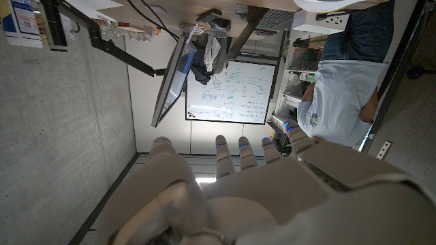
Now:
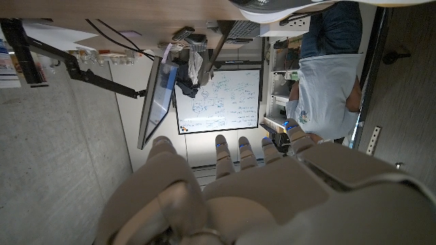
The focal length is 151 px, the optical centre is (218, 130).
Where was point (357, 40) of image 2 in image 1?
[384, 49]
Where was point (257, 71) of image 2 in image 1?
[273, 67]
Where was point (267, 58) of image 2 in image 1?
[284, 55]
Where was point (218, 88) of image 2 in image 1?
[230, 79]
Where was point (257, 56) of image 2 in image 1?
[275, 52]
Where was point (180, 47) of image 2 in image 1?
[201, 31]
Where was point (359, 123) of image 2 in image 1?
[369, 135]
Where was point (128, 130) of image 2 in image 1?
[136, 108]
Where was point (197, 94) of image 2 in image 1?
[209, 82]
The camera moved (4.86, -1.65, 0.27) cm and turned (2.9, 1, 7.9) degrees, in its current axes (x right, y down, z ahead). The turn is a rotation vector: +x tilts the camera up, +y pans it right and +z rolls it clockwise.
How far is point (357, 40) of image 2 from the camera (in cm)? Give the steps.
Match in image 1: (384, 49)
Lens distortion: small, but non-square pixels can throw off triangulation
Depth by eye ≈ 102.6 cm
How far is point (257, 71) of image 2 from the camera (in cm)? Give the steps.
Match in image 1: (273, 67)
Lens distortion: small, but non-square pixels can throw off triangulation
Depth by eye ≈ 203.1 cm
